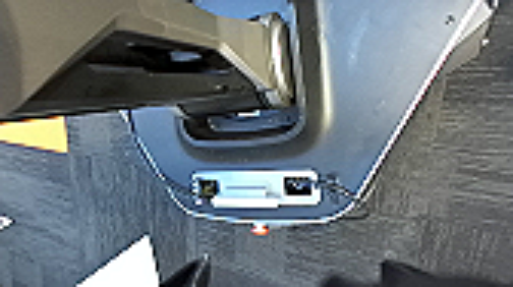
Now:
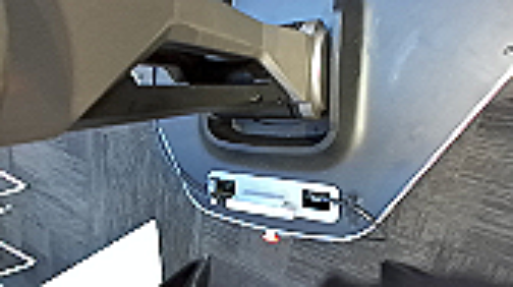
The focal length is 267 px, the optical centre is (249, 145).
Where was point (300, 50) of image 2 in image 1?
[258, 39]
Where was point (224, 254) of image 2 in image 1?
[222, 260]
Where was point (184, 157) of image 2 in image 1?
[166, 163]
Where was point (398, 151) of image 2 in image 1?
[366, 127]
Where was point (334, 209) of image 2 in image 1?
[315, 192]
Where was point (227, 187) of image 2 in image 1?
[210, 187]
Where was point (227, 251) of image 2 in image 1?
[224, 257]
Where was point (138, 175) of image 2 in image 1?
[126, 193]
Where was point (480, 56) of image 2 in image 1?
[425, 29]
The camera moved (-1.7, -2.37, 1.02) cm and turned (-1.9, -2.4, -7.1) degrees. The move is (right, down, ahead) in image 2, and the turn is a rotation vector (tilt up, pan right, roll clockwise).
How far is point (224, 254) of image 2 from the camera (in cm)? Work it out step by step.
Same point in image 1: (222, 260)
Lens distortion: small
With the camera's turn undone = (222, 260) rotated by (1.9, 2.4, 7.1) degrees = (220, 246)
Shift in y = 246 - 254 = -8 px, too small to triangulate
Depth ≈ 95.1 cm
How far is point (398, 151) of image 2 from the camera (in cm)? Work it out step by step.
Same point in image 1: (366, 127)
Lens distortion: small
With the camera's turn undone = (366, 127) rotated by (1.9, 2.4, 7.1) degrees = (382, 133)
Shift in y = 133 - 151 = -18 px
Pixels from centre = 133 - 145 = -12 px
Depth = (focal length · move down - pixels from centre · move ahead) / shift = (267 · (-2.37) - (-12) · 1.02) / (-18) = (-632.79 - (-12.24)) / (-18) = -620.55 / (-18) = 34.5 cm
